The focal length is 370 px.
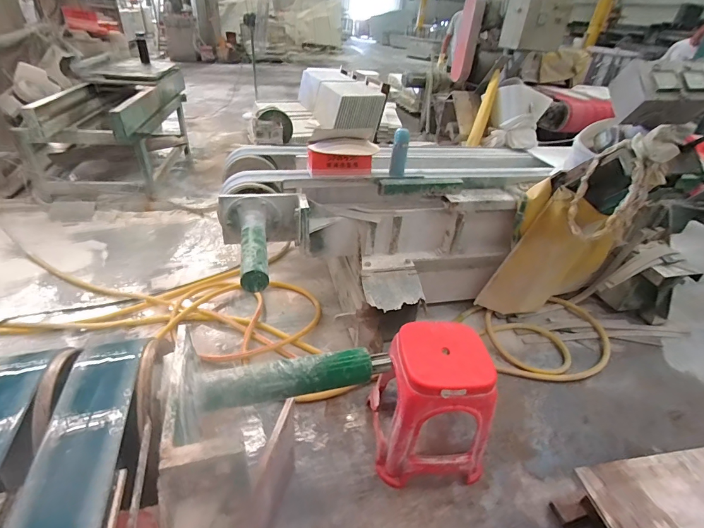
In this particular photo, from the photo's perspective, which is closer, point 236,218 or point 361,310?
point 236,218

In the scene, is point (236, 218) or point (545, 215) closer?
point (236, 218)

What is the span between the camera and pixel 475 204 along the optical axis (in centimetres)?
160.2

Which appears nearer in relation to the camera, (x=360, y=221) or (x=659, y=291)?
(x=360, y=221)

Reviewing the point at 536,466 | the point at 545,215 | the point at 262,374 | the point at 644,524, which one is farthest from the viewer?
the point at 545,215

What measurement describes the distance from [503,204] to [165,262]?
1976mm

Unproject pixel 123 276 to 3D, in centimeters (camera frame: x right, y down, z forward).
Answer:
(-134.6, 7.1, 215.4)

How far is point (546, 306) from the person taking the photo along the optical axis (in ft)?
6.809

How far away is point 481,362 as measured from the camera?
1.169 metres

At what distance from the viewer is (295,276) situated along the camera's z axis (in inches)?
93.17

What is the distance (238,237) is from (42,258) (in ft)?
5.008

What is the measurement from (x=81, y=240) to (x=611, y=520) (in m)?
2.972

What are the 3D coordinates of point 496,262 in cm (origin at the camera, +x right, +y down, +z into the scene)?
(72.4, -0.9, 183.5)

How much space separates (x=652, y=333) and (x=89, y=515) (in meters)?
2.530

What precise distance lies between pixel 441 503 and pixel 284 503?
531 mm

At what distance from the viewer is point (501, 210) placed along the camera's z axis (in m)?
1.628

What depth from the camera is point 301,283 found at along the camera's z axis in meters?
2.352

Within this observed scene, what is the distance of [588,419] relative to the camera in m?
1.555

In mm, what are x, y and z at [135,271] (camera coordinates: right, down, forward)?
(-1303, 42, 2201)

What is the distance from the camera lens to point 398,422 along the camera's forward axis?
3.897 feet

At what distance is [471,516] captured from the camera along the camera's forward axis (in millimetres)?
1225

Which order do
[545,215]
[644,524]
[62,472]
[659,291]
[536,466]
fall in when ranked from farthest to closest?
[659,291] > [545,215] > [536,466] > [644,524] > [62,472]

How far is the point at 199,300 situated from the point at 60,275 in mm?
837
